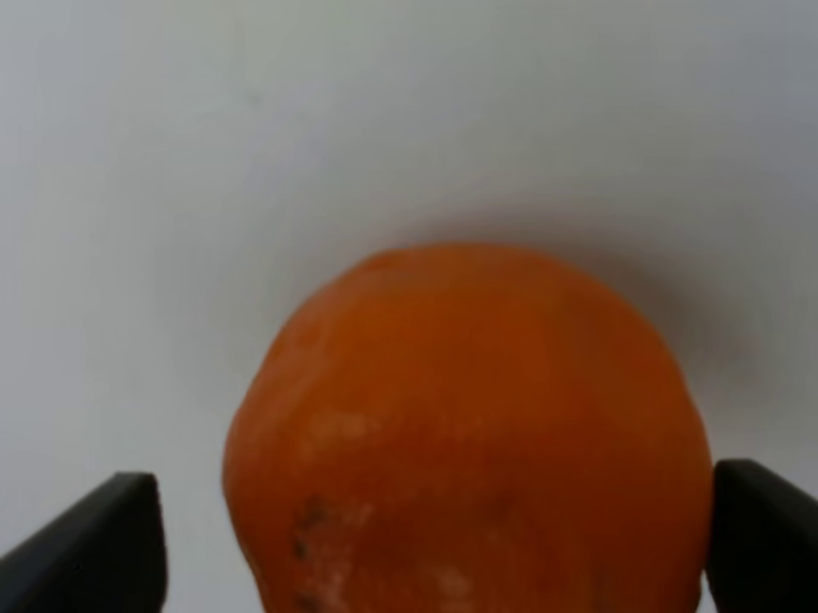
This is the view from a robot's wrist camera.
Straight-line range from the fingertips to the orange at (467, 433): 0.03 metres.
